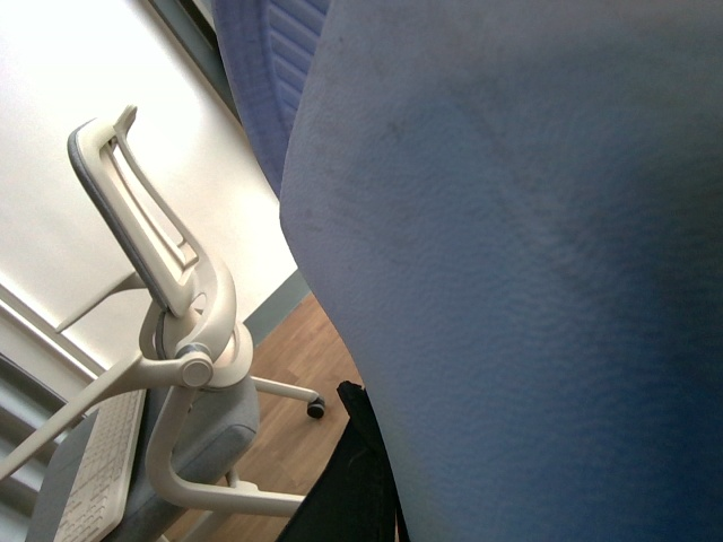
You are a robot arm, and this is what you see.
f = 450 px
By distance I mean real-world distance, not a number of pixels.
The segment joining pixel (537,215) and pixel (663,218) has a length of 0.026 metres.
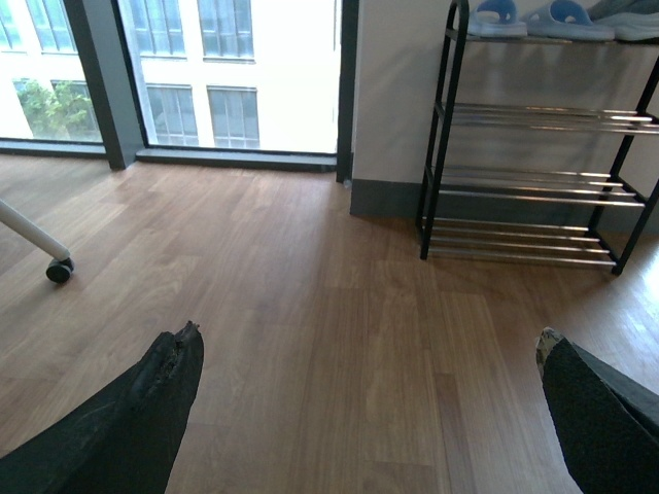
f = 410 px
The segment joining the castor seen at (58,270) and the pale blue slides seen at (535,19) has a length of 1.193 metres.
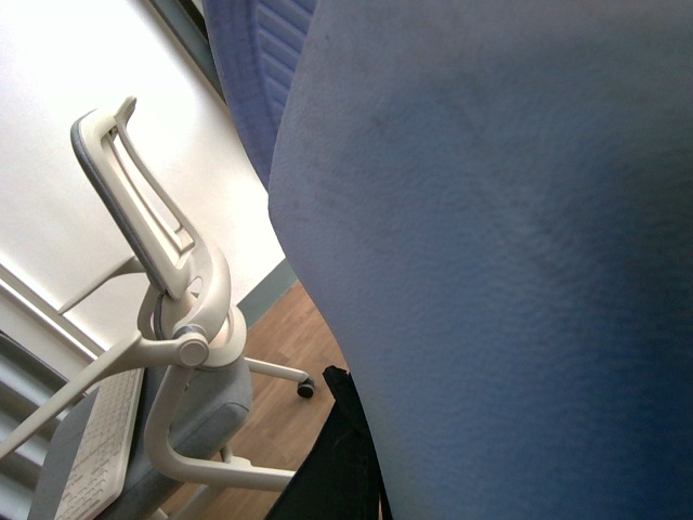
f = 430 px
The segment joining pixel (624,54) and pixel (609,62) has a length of 0.002 metres.
